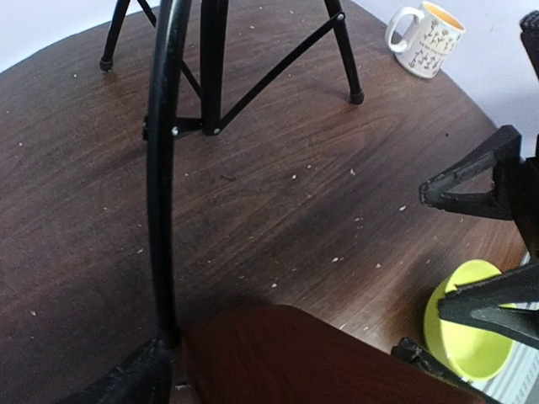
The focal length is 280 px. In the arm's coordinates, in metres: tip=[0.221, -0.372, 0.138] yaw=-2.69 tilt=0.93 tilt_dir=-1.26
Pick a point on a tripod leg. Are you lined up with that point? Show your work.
Tripod leg: pixel (349, 62)
Where the gripper would land if lowered vertically: (249, 352)
Error right in the image: about 0.082 m
Error up in the image: about 0.267 m
Image right, in the arm's axes = (cos(yaw), sin(yaw)) = (cos(-2.69), sin(-2.69)) = (-0.900, -0.436)
Image up, in the arm's axes = (-sin(yaw), cos(yaw)) = (0.436, -0.900)
Move = error right * image right + error up * image up = 0.082 * (-0.900, -0.436) + 0.267 * (0.436, -0.900) = (0.043, -0.276) m
New position = tip + move = (0.221, -0.372) + (0.043, -0.276) = (0.264, -0.648) m
Length of the move = sqrt(0.043^2 + (-0.276)^2) = 0.279 m
Lined up (within 0.02 m)? 0.279 >= 0.02, so no
